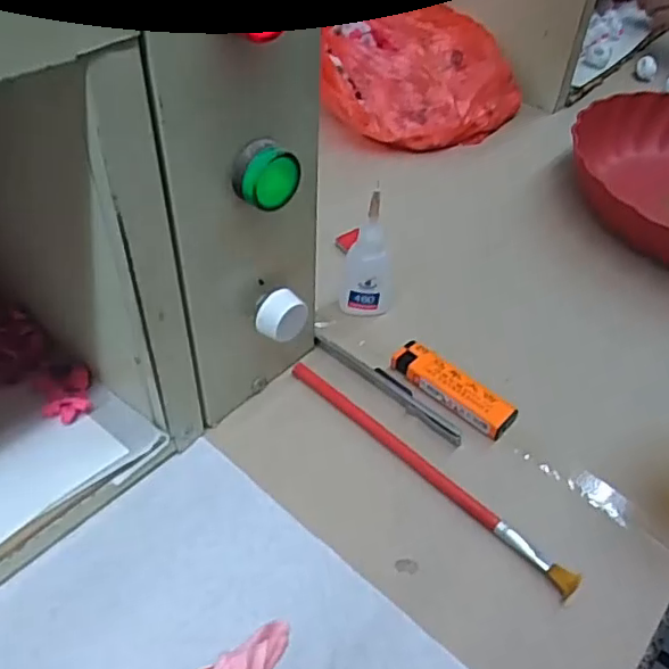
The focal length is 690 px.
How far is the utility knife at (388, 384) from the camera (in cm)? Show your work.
Edges: (316, 336), (461, 442)
Physical size parallel to the image plane ~ 10.7 cm
Size in pixels = sqrt((461 - 316)**2 + (442 - 336)**2) = 180 px
Distance = focal length * physical size / size in pixels = 690 * 10.7 / 180 = 41.0 cm
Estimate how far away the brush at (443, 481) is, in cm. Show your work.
Edges: (299, 363), (576, 591)
Physical size parallel to the image plane ~ 19.4 cm
Size in pixels = sqrt((576 - 299)**2 + (591 - 363)**2) = 359 px
Distance = focal length * physical size / size in pixels = 690 * 19.4 / 359 = 37.3 cm
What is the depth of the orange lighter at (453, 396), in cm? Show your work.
Edges: (398, 350), (508, 427)
Physical size parallel to the image plane ~ 8.0 cm
Size in pixels = sqrt((508 - 398)**2 + (427 - 350)**2) = 134 px
Distance = focal length * physical size / size in pixels = 690 * 8.0 / 134 = 41.2 cm
